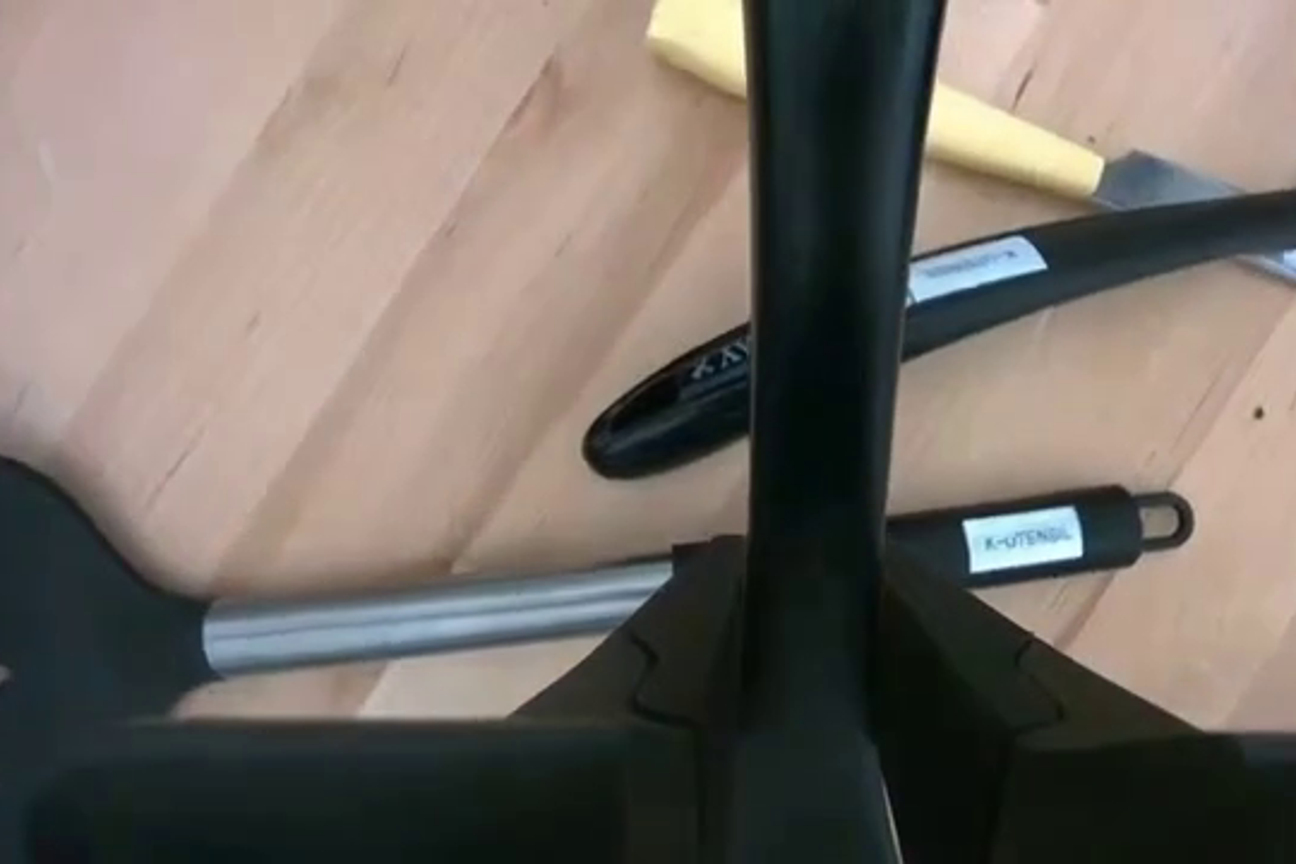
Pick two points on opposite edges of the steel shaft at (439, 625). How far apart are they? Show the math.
Real size ≈ 1.5 cm
Edge pixels: (435, 584), (442, 651)
Size in pixels = sqrt((442 - 435)^2 + (651 - 584)^2) = 67 px
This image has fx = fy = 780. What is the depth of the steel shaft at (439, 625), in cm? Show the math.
Depth = focal length * real size / size in pixels = 780 * 1.5 / 67 = 17.5 cm
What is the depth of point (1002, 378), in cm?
18.9
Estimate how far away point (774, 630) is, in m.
0.09
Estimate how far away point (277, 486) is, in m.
0.18
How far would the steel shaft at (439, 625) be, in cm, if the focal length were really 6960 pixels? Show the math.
Depth = focal length * real size / size in pixels = 6960 * 1.5 / 67 = 155.8 cm
